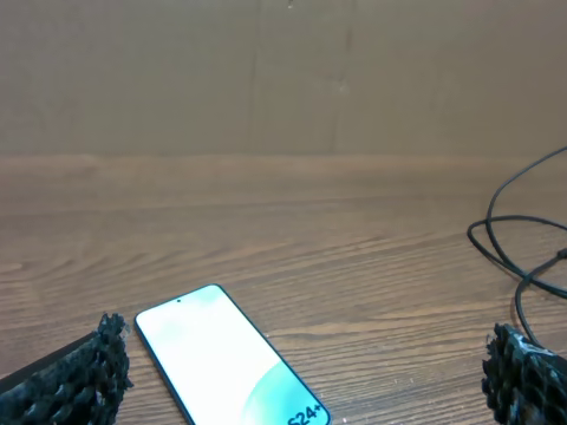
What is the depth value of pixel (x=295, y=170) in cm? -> 59.7 centimetres
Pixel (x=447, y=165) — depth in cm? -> 67.5 centimetres
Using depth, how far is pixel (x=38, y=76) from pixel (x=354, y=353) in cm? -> 51.9 centimetres
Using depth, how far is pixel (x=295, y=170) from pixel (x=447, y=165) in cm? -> 28.8 centimetres
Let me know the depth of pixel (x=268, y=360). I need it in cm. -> 28.1 centimetres
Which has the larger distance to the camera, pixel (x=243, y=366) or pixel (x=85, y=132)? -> Pixel (x=85, y=132)
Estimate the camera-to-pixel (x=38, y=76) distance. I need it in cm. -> 51.8 centimetres
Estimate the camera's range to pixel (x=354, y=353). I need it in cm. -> 30.3 centimetres
